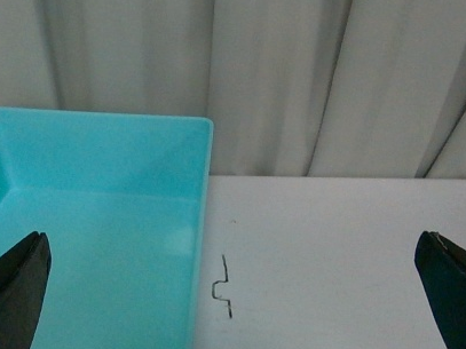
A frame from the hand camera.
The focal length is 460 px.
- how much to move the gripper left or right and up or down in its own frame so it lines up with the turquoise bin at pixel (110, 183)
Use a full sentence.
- The sideways and vertical offset from the gripper's axis to the turquoise bin at pixel (110, 183) is 3.6in left and 8.9in down.
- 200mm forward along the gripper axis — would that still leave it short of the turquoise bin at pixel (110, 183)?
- Yep
